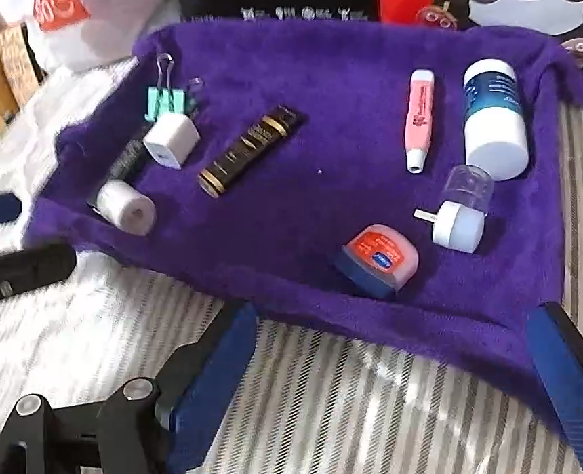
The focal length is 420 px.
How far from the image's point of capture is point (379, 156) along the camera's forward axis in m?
0.249

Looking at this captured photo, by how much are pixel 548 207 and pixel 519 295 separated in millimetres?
46

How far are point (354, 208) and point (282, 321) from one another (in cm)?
7.6

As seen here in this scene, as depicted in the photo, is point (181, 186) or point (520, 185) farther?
point (181, 186)

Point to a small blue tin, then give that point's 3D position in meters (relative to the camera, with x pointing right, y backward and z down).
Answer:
(379, 260), at (0.041, -0.193, 0.011)

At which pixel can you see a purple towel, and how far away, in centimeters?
(318, 250), 22.8 centimeters

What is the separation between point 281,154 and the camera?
0.271 m

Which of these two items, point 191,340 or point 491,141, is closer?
point 491,141

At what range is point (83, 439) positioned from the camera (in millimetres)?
70

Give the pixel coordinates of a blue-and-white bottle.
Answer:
(494, 118)

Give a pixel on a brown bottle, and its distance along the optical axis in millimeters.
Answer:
(250, 155), 264 millimeters

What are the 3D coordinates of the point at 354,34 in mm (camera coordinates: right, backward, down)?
(42, -279, -149)

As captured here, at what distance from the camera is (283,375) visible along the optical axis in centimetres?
20.3

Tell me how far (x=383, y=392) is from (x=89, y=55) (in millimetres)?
434

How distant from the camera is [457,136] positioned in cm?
24.1

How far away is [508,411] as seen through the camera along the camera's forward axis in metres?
0.161

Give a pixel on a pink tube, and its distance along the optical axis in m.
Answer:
(419,121), 0.240 m

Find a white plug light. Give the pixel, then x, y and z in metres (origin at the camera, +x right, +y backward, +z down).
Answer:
(457,213), at (0.080, -0.191, -0.011)

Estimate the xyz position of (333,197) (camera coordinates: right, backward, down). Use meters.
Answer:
(0.024, -0.243, -0.023)

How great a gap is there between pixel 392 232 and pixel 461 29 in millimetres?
183

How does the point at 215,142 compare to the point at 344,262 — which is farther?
the point at 215,142

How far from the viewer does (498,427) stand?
0.160 metres

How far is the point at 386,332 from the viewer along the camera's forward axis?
0.173m
